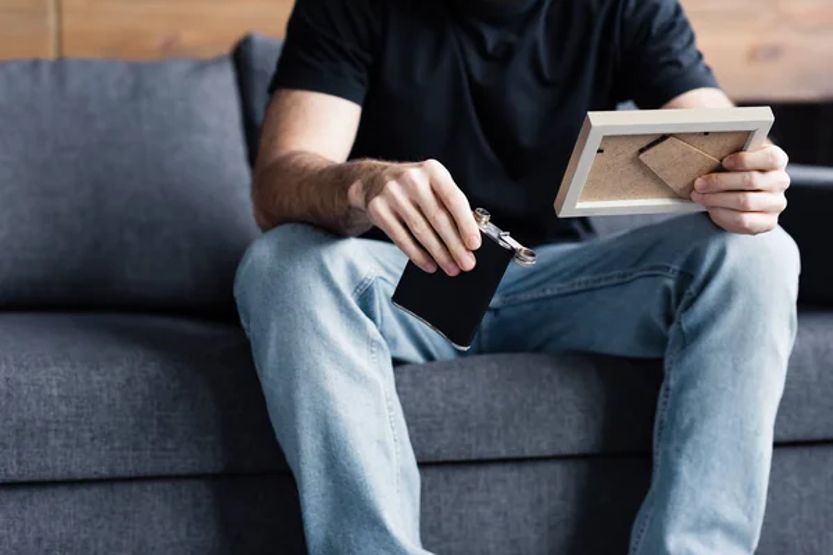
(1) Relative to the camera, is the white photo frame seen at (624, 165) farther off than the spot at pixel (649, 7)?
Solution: no
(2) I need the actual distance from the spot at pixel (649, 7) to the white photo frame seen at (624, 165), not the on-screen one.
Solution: about 51.7 centimeters
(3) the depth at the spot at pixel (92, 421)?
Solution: about 212.3 centimeters
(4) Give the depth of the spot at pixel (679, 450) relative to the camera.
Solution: about 203.5 centimeters
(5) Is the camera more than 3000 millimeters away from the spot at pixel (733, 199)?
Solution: no
